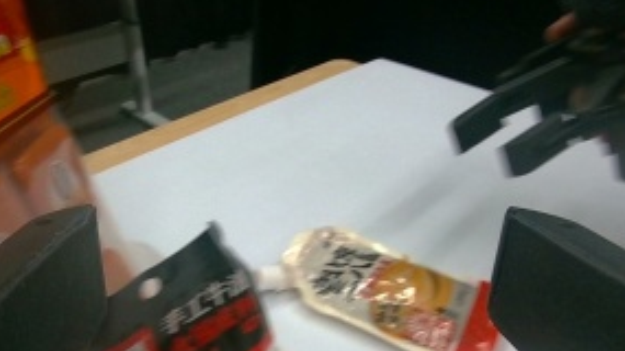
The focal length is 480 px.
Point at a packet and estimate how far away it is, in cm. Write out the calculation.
Pixel: (413, 306)
Endpoints: (291, 246), (494, 341)
Size in the image = sqrt((494 - 291)**2 + (341 - 246)**2) = 224 px
Real size ~ 15.8 cm
Depth = focal length * real size / size in the image = 480 * 15.8 / 224 = 33.9 cm
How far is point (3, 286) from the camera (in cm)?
6.7
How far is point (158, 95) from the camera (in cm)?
217.6
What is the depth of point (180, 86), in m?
2.255
